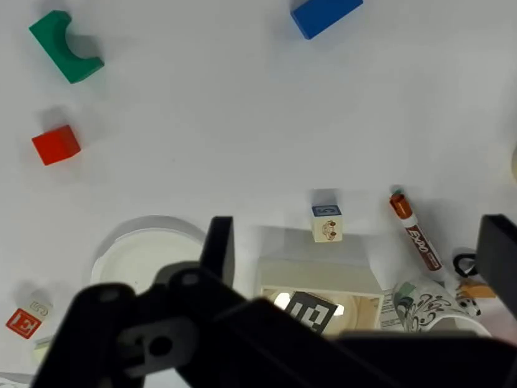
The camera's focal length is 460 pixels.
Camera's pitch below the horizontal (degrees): 70
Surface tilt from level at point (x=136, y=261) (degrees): 6
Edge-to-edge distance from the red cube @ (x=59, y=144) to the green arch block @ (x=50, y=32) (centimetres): 5.1
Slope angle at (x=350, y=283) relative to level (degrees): 90
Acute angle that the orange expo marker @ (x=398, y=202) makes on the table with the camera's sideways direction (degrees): 58
